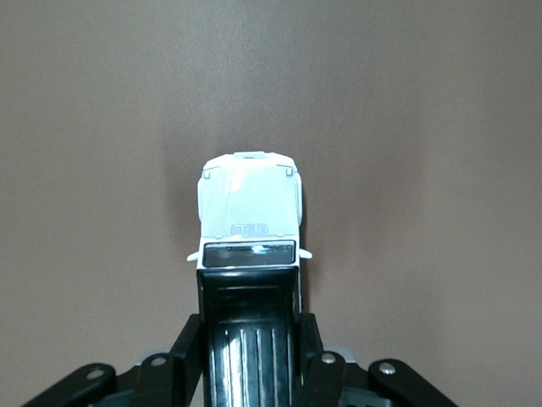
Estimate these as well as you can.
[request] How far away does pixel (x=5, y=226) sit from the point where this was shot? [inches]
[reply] 7.2 inches
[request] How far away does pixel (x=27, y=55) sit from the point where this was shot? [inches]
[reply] 7.0 inches
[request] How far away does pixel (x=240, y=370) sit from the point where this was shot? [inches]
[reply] 5.4 inches
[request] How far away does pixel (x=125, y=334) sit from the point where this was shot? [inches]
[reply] 7.3 inches
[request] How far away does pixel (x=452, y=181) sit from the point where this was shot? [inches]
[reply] 7.1 inches
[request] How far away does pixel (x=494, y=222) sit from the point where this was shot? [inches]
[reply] 7.2 inches
